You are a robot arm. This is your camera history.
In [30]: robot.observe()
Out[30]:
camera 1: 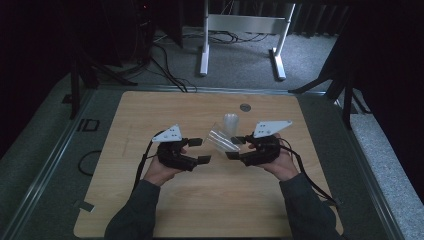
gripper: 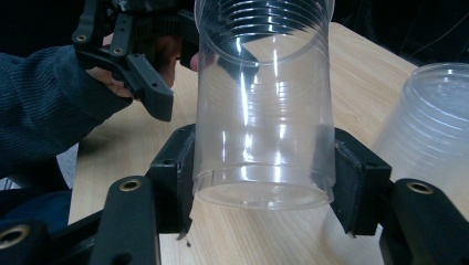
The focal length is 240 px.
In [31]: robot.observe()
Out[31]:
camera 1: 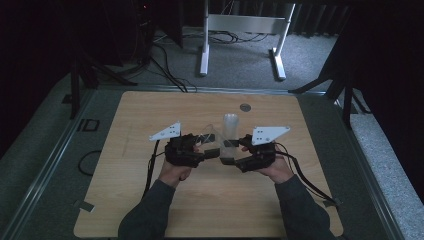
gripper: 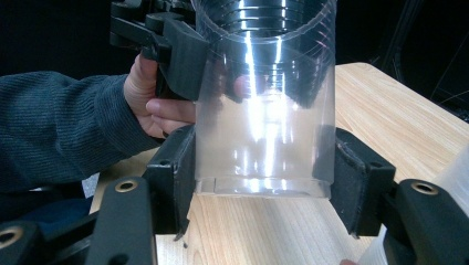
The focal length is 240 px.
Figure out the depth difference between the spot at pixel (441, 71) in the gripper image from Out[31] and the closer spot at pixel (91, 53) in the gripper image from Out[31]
38.7 cm
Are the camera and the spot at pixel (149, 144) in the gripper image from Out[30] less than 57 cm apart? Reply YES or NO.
YES
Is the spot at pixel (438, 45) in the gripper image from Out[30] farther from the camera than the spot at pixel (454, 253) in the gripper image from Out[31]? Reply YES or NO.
YES
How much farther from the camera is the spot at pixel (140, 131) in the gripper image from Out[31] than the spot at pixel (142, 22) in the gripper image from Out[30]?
7.3 cm
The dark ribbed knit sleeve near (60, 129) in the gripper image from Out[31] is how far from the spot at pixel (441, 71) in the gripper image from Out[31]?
155.5 cm
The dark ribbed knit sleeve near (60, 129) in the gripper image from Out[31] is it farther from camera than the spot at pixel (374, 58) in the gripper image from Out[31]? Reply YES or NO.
NO
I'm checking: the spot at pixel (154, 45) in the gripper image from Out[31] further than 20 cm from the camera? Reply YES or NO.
NO
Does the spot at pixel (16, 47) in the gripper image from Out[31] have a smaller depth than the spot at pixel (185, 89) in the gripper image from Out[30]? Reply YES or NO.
NO
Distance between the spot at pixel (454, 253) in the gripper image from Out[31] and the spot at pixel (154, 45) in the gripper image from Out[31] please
11.6 cm
